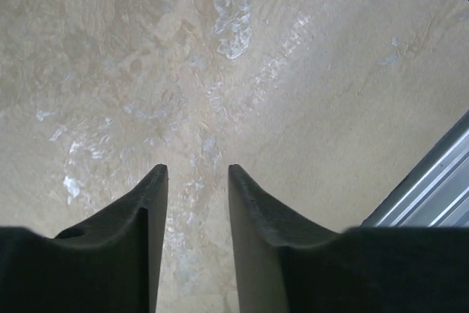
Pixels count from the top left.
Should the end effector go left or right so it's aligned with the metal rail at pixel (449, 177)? right
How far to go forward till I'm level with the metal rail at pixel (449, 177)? 5.1 centimeters
